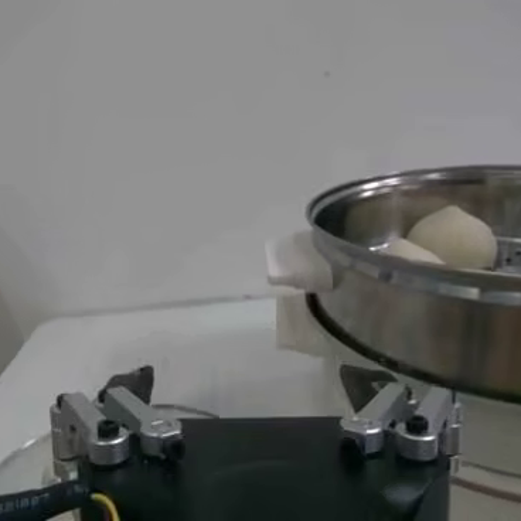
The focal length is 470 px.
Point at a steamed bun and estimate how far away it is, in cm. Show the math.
Location: (450, 232)
Endpoints: (424, 217), (493, 261)
Apparent span = √((493 − 424)² + (261 − 217)²) = 82 px
True span ≈ 6.9 cm
Depth = focal length × true span ÷ apparent span = 470 × 6.9 ÷ 82 = 39.5 cm
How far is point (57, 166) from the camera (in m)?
0.662
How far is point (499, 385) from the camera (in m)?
0.244
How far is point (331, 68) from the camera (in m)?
0.622
